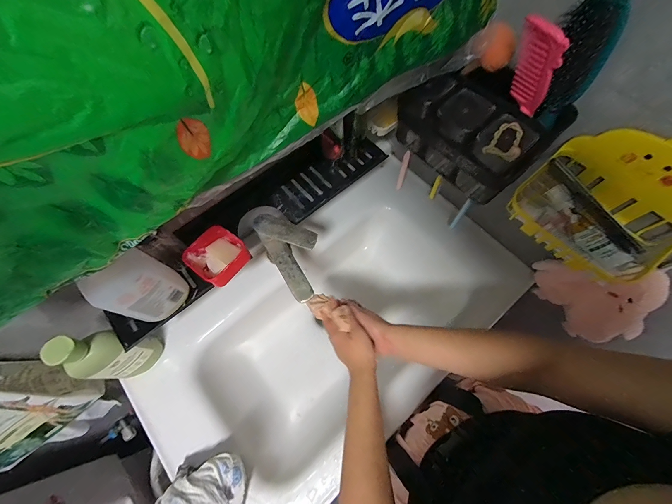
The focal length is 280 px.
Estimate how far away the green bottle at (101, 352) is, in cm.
50.1
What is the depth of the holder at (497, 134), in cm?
45.4
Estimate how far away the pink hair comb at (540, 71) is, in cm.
34.4
